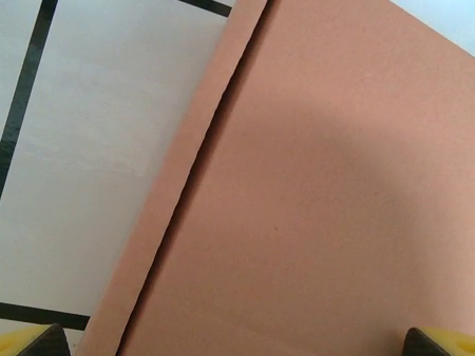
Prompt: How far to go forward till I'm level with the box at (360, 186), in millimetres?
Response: About 15 mm.

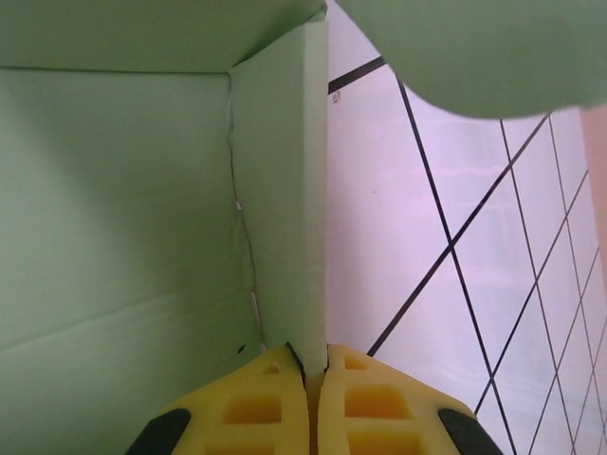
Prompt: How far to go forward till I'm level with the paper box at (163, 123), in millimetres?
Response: About 31 mm.

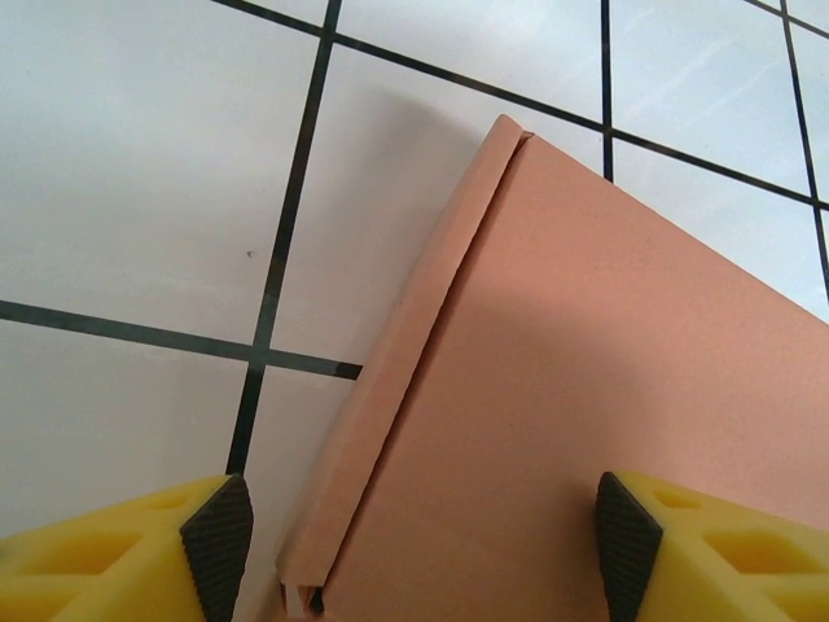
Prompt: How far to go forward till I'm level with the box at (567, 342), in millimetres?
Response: About 15 mm.

